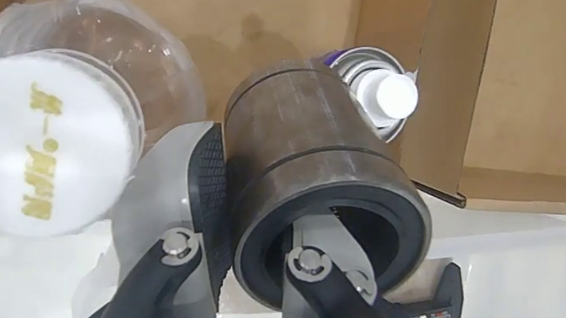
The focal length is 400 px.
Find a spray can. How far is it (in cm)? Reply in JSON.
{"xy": [378, 92], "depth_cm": 15.0}
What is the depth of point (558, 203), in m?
0.250
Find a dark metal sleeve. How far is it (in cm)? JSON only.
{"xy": [315, 167], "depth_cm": 10.7}
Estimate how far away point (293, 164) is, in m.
0.110
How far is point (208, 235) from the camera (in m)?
0.106
